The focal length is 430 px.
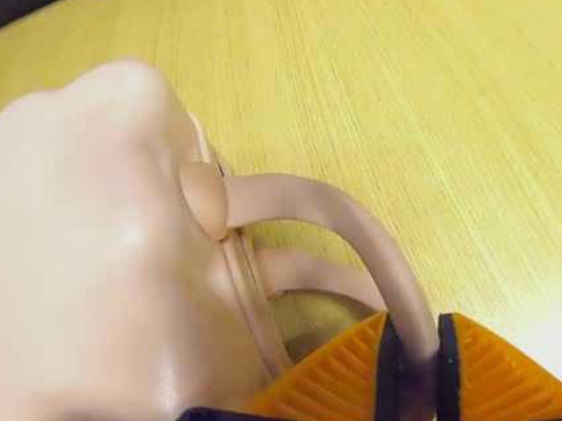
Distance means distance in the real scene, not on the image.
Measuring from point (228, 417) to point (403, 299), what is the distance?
68 millimetres

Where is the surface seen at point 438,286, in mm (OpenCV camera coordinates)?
(93, 56, 243)

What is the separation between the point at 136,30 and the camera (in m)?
0.45

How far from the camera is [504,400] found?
8.3 cm

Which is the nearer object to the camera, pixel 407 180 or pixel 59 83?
pixel 407 180

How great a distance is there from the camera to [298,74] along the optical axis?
34.3 cm

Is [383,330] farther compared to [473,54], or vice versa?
[473,54]

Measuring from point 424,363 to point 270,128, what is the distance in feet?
0.82

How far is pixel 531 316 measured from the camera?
0.22 meters

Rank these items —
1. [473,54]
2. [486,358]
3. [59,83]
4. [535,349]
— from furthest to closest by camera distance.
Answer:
1. [59,83]
2. [473,54]
3. [535,349]
4. [486,358]

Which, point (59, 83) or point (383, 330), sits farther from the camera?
point (59, 83)

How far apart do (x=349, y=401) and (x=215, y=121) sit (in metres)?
0.29

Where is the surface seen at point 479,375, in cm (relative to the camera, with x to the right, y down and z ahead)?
(4.8, 5.4, 9.8)

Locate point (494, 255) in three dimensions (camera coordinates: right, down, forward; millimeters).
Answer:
(130, 37, 240)

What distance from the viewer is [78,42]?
0.48 meters

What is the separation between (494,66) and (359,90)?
117 millimetres

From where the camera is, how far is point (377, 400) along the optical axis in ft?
0.31

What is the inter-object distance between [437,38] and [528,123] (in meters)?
0.12

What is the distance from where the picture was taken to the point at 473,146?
10.75 inches

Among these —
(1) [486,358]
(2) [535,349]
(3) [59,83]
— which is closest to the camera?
(1) [486,358]

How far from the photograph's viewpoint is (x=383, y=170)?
287 mm

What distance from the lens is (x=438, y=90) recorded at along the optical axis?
30.0 centimetres

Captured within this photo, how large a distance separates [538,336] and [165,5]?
1.742ft
